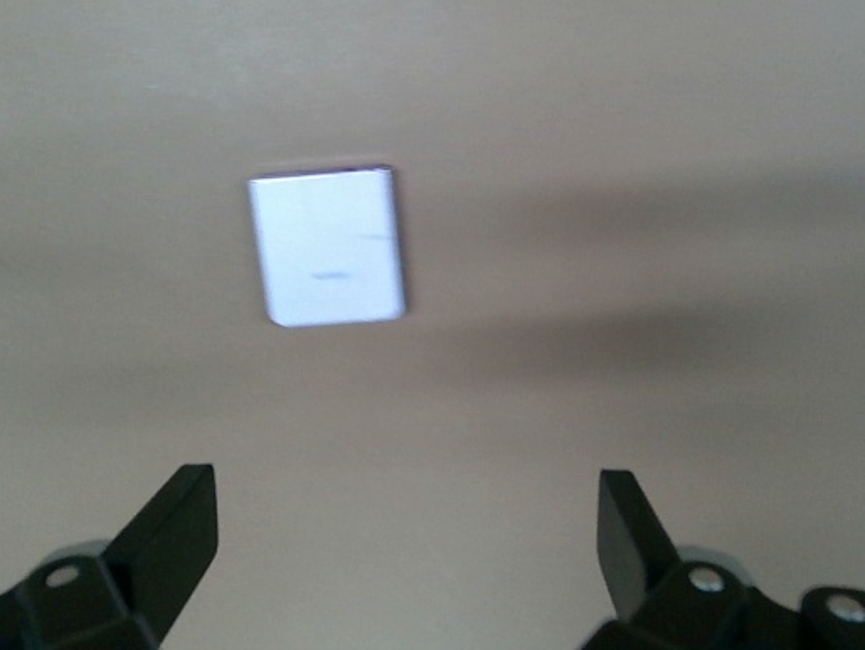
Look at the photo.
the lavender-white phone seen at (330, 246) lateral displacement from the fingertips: Left: 2.3 in.
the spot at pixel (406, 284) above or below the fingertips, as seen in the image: Above.
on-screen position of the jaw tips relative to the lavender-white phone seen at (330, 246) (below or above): Below.
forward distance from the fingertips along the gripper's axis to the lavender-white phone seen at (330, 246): 8.0 in.
